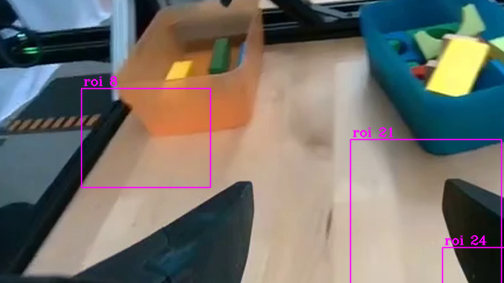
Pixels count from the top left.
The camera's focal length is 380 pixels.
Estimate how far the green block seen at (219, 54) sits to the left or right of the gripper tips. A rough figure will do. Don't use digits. Five inches left
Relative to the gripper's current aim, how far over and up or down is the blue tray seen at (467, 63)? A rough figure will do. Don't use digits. Four inches right; zero inches up
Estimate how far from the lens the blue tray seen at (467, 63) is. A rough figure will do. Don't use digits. Eleven inches
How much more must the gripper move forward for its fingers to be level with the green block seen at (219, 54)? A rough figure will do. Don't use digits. Fourteen inches
